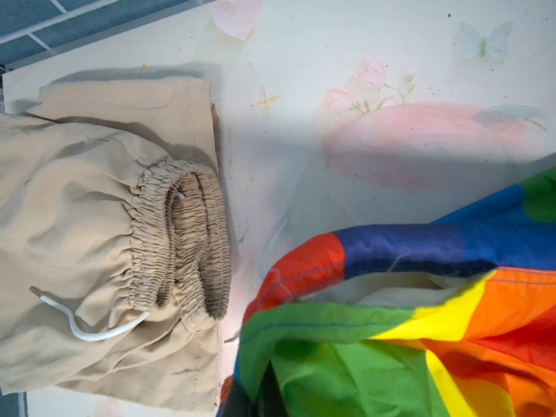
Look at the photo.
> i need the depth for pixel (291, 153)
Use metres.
It's 0.240 m away.
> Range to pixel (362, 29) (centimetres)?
I'd say 24.9 cm.
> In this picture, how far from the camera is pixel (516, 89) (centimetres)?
Depth: 23.5 cm.
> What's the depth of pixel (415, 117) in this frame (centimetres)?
Pixel (415, 117) sits about 23.8 cm away.
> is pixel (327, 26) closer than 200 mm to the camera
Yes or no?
No.
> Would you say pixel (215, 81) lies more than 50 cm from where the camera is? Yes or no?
No.
